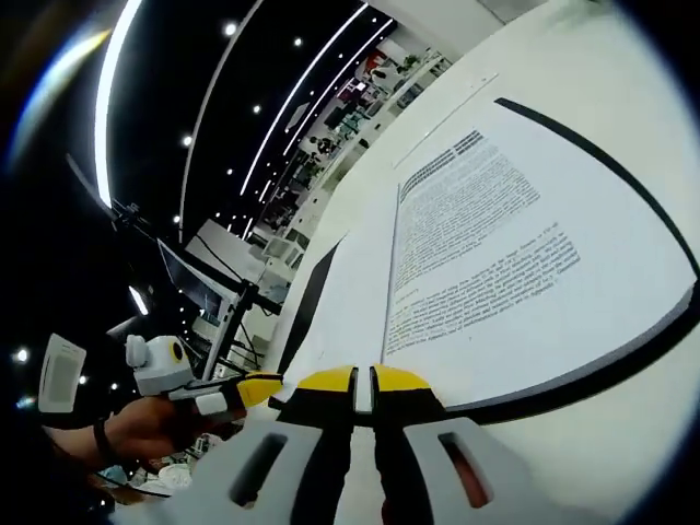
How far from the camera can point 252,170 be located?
469.5 centimetres

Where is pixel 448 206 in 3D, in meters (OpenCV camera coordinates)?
(0.077, -0.053, 0.183)

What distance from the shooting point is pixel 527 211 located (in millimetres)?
106

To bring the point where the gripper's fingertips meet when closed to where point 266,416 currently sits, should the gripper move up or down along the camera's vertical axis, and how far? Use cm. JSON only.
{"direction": "down", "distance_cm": 18.5}

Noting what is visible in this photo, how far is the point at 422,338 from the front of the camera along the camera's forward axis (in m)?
0.134

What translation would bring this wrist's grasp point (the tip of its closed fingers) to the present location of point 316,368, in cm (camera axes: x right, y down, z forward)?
(-5.0, 4.8, 10.8)

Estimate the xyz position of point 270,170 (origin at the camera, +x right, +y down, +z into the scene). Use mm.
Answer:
(-2139, -2373, 4976)

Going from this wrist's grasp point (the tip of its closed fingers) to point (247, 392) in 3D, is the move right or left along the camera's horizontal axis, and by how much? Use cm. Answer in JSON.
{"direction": "left", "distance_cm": 12.9}

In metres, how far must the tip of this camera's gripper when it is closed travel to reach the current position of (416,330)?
0.043

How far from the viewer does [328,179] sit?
2.728 m

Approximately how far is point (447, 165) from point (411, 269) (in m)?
0.130

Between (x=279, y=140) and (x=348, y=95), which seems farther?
(x=279, y=140)

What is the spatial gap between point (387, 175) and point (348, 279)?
0.813 ft

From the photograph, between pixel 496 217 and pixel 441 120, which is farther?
pixel 441 120

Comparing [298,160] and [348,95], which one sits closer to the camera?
[348,95]

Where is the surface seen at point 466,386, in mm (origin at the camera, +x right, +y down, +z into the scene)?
(51, 56, 90)

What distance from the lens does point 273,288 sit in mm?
3925

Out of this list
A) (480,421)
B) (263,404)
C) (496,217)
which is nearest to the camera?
(480,421)

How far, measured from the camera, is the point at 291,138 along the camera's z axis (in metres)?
5.016

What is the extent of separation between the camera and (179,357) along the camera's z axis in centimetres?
20.4

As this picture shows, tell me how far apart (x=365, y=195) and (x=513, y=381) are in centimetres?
47.1

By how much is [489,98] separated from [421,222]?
0.239m

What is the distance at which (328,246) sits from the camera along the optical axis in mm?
517

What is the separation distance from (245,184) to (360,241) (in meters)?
5.506

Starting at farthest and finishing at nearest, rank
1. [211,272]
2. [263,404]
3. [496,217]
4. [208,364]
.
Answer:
1. [211,272]
2. [208,364]
3. [263,404]
4. [496,217]

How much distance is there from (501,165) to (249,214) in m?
5.625

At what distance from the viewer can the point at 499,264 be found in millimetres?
111
